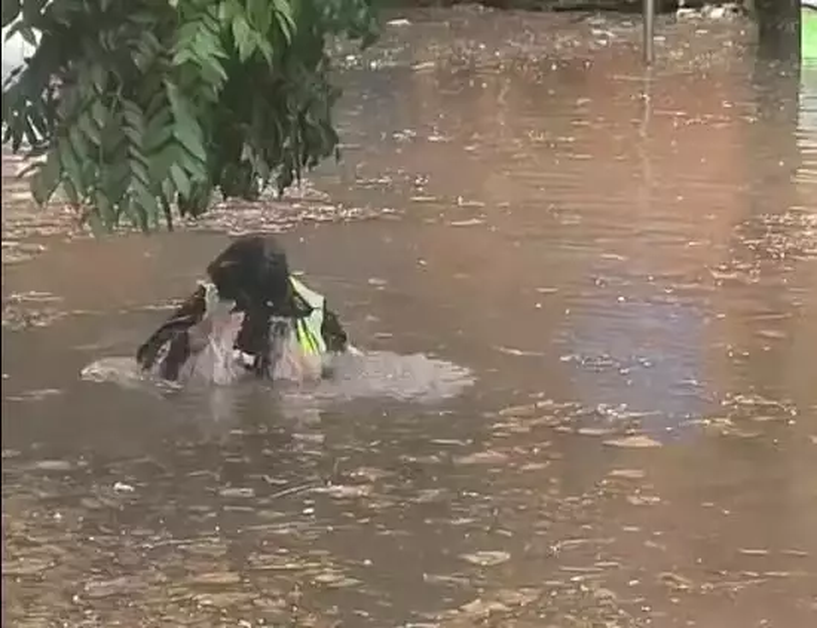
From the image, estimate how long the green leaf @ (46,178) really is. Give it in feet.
0.3 ft.
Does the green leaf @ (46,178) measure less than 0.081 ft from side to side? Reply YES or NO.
NO.
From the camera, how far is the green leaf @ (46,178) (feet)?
14.3 ft.
